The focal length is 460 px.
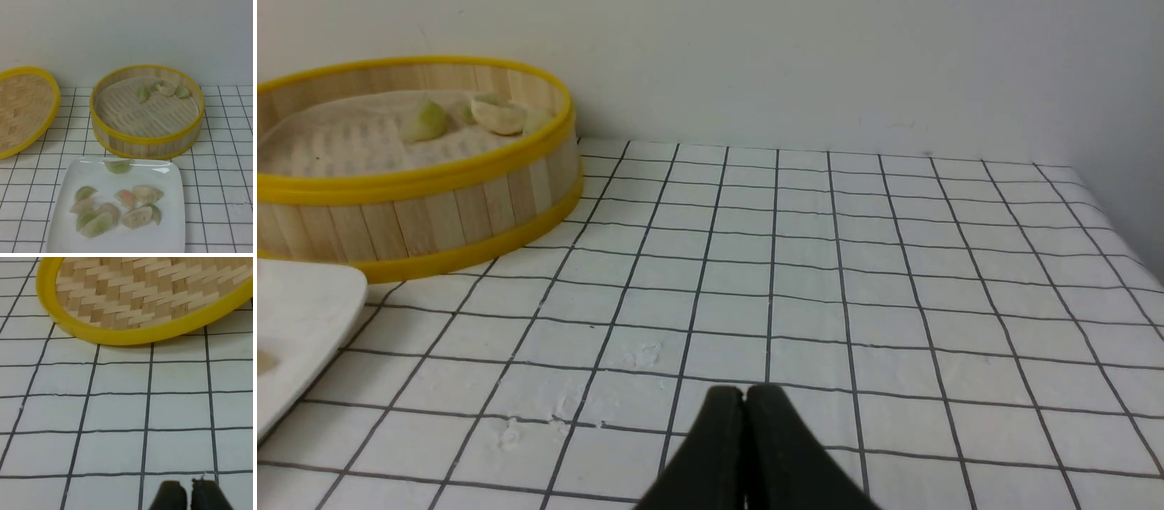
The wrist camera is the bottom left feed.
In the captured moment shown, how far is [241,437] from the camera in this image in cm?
31.0

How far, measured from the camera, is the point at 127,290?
1.526ft

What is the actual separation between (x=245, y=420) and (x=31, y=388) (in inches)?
6.67

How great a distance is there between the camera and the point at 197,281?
0.43 m

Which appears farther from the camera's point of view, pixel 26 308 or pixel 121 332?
pixel 26 308

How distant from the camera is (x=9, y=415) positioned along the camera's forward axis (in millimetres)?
356

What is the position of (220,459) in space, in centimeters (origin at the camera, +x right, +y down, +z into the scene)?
(6.1, 5.0, 29.7)

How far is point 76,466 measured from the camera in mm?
309

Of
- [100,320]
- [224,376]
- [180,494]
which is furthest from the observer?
[100,320]

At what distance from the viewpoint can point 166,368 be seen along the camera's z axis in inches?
14.92

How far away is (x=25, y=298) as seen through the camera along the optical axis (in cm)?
49.4

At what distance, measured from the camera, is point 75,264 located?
50.8 centimetres

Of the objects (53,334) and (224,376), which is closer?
(224,376)

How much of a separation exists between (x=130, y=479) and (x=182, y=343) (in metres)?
0.15

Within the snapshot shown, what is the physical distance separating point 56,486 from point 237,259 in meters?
0.26

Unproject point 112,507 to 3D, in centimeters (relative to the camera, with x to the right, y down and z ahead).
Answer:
(-0.8, 7.5, 27.9)

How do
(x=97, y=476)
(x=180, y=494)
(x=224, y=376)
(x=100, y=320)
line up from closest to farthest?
(x=180, y=494), (x=97, y=476), (x=224, y=376), (x=100, y=320)

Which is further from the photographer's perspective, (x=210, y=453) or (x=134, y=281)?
(x=134, y=281)

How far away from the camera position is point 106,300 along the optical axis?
458 millimetres

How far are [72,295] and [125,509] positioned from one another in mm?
261

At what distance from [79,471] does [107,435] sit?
35mm

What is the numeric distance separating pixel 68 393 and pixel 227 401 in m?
0.12

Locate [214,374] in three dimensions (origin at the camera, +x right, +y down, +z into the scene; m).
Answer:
(0.071, -0.007, 0.366)
